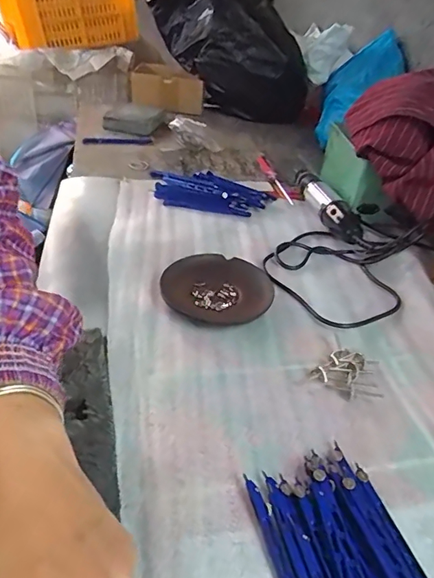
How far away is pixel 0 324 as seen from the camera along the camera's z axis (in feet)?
0.838

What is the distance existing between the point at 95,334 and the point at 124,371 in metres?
0.043

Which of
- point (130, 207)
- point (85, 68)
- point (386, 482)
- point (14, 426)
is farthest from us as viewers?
point (85, 68)

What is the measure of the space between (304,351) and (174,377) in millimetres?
128

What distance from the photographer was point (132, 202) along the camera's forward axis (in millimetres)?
603

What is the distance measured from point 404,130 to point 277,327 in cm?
30.2

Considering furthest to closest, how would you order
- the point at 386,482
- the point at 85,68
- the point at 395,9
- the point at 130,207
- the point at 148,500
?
the point at 85,68 > the point at 395,9 > the point at 130,207 > the point at 386,482 > the point at 148,500

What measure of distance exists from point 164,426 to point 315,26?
1259 millimetres

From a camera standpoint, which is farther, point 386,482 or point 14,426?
point 386,482

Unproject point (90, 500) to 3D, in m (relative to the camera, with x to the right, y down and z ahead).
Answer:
(-0.062, 0.104, 0.222)

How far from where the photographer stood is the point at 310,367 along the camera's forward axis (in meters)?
0.409

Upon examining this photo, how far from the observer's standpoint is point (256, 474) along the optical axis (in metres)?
0.315

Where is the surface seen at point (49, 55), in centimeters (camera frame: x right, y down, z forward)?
(-42.4, -59.1, 114.2)

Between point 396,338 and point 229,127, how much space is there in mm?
624

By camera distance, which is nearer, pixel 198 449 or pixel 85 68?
pixel 198 449

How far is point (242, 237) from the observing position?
22.72 inches

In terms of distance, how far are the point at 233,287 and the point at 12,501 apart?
0.314 metres

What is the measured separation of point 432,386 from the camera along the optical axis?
0.392 m

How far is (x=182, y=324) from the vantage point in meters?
0.432

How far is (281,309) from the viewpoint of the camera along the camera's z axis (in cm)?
46.9

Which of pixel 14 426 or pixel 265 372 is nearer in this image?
pixel 14 426

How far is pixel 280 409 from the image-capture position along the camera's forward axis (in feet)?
1.214

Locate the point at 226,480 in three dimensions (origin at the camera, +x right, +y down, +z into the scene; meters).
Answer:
(0.006, 0.132, 0.313)
